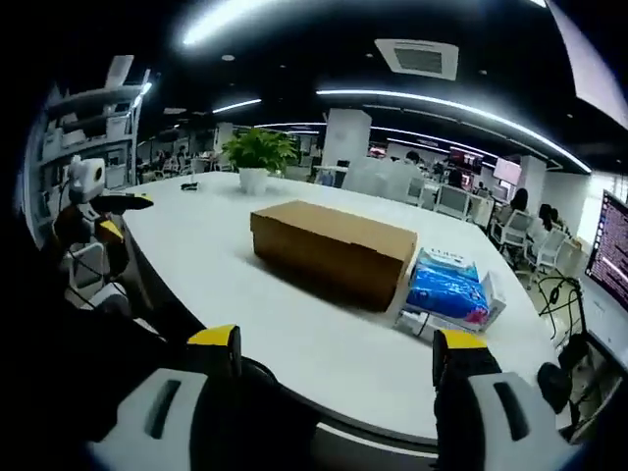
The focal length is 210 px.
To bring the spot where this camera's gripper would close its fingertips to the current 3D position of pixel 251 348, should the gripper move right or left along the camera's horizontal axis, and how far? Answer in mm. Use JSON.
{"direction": "left", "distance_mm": 111}

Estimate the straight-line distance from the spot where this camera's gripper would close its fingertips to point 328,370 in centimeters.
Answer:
14.9

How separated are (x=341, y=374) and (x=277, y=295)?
0.595ft

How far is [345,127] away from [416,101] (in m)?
1.630

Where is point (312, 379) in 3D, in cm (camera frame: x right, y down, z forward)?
(-1.9, 17.0, 20.7)

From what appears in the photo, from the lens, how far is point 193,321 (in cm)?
23.5

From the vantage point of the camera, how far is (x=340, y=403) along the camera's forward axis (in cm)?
17.8

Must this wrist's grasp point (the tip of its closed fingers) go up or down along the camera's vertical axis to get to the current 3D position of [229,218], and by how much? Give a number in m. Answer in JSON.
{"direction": "up", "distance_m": 0.125}

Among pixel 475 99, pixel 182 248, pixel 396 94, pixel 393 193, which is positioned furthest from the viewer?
pixel 396 94

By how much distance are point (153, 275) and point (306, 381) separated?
33.4 centimetres

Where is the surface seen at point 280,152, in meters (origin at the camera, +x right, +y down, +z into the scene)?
(-0.218, -0.392, 0.865)

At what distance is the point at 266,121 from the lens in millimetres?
4787

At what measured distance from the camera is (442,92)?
2.052 m

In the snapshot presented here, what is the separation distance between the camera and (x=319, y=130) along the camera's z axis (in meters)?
4.751

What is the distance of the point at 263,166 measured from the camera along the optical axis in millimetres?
868

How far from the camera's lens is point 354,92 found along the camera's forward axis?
9.856 feet

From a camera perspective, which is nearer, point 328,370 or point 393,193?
point 328,370

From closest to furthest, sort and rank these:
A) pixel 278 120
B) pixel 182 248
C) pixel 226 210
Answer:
pixel 182 248, pixel 226 210, pixel 278 120

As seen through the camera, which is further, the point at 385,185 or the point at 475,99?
the point at 475,99

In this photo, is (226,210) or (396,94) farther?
(396,94)

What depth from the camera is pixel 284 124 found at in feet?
15.562

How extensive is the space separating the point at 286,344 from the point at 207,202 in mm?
755

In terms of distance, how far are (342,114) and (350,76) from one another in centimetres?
131.5

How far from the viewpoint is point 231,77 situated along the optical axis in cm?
274.7

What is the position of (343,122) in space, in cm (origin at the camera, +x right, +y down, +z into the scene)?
(33.2, -244.5, 383.6)

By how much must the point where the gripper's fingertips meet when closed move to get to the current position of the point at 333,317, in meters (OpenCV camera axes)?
(-0.003, 0.076, 0.200)

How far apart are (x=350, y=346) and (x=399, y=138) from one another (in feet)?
17.556
